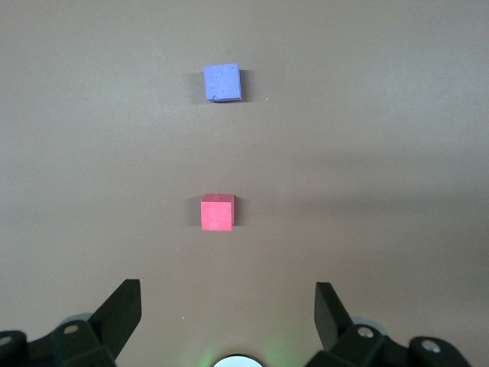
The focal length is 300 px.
Does the end effector need a leftward or rightward shift to align with the pinkish-red cube at pixel (218, 213)? Tell me briefly.

Left, no doubt.

Break down the path from the hand to the purple-blue cube at pixel (222, 82) into its three gripper-frame parts. Roughly is fine. Tell me briefly.

Travel 3 cm left, 21 cm up and 38 cm forward.

How far away along the pointing direction is the pinkish-red cube at pixel (218, 213) from the gripper fingertips? Roughly is fine. Tell me briefly.

41 cm.

